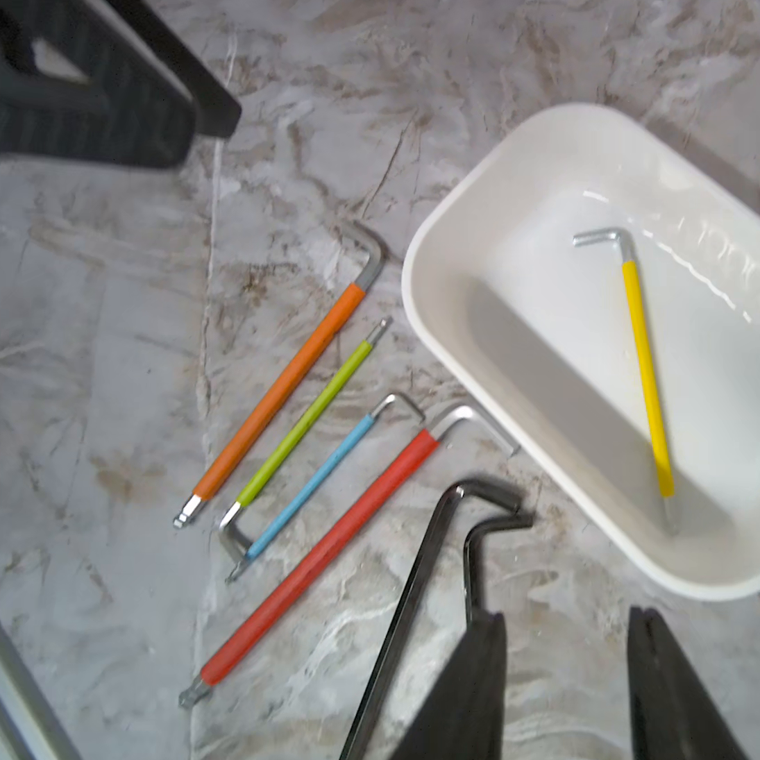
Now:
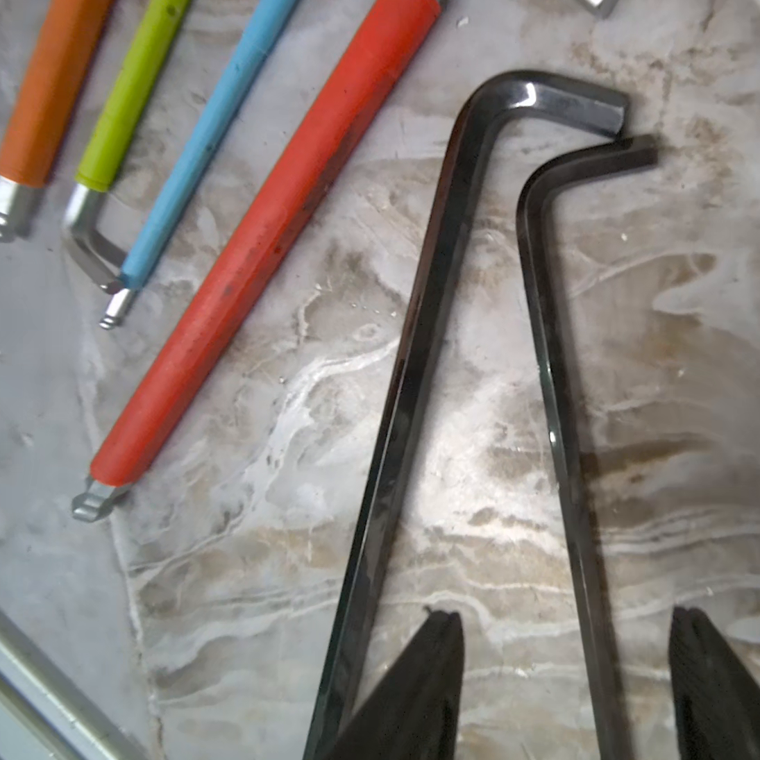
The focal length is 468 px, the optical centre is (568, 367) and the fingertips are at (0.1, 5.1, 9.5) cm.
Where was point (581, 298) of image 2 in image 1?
[492, 588]
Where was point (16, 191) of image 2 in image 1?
[199, 502]
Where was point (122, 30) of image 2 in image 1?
[277, 424]
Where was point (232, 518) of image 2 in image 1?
[274, 709]
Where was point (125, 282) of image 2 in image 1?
[247, 558]
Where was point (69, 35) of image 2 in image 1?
[254, 429]
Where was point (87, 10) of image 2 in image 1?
[266, 417]
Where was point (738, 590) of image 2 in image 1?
out of view
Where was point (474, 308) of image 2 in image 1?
[437, 589]
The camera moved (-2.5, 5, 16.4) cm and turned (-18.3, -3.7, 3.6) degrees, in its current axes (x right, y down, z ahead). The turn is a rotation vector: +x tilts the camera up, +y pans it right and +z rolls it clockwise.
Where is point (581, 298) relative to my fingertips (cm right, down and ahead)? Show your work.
Match in image 1: (492, 588)
Lens distortion: small, but non-square pixels can throw off triangulation
Estimated depth ≈ 13.9 cm
Right of the camera ≈ 0.4 cm
Down from the camera ≈ -1.9 cm
Offset = (right, down, depth) - fingertips = (0.4, -1.9, 13.9) - (0.1, 5.1, 9.5) = (0.3, -7.0, 4.4) cm
Would the fingertips close on that exact spot? no
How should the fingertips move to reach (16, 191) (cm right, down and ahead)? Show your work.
Match in image 1: (199, 502)
Lens distortion: small
With the camera's turn undone = (199, 502) rotated by (18.3, 3.7, -3.6) degrees = (264, 366)
Shift in x = 264 - 16 = 248 px
Pixels from centre = 264 - 568 = -304 px
Depth = (focal length * move right - pixels from centre * move ahead) / shift = (468 * (-2.5) - (-304) * 16.4) / 248 = (-1170 - (-4985.6)) / 248 = 3815.6 / 248 = 15.4 cm
Right of the camera ≈ -18.2 cm
Down from the camera ≈ -5.4 cm
Offset = (right, down, depth) - fingertips = (-18.2, -5.4, 15.4) - (0.1, 5.1, 9.5) = (-18.3, -10.5, 5.9) cm
Would the fingertips close on that exact spot? no
